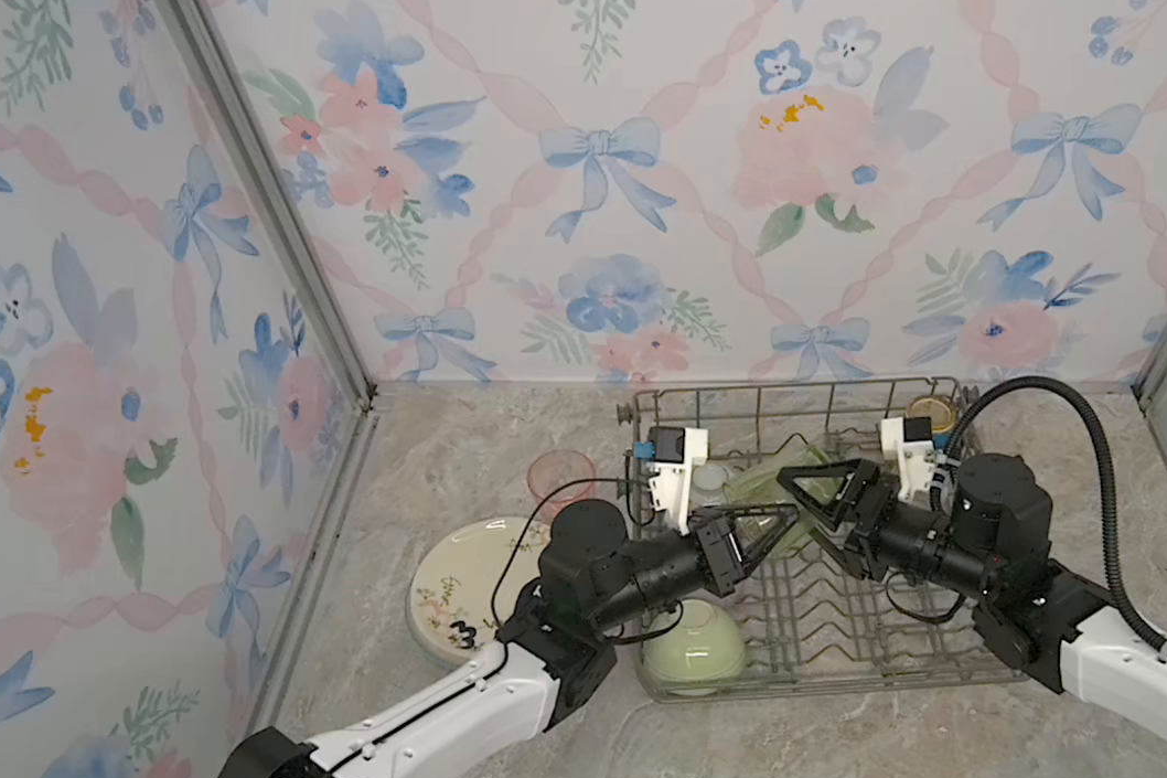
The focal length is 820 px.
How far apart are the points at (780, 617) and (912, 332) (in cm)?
48.0
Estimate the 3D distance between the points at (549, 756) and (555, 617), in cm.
29.0
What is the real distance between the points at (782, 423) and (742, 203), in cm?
31.4
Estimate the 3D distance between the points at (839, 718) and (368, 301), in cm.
83.5
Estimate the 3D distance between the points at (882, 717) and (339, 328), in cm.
88.9
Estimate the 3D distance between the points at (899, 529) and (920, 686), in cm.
32.7
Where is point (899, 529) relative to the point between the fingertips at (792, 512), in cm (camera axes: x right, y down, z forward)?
8.5, 1.2, -4.3
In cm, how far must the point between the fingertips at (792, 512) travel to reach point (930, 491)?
12.3
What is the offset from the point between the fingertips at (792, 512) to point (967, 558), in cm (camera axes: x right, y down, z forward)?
13.3, 3.4, -7.4
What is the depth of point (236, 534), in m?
0.942
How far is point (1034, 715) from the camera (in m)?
0.918
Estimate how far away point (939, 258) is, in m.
1.107
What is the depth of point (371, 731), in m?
0.494
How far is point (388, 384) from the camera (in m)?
1.253
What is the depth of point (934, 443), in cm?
73.6
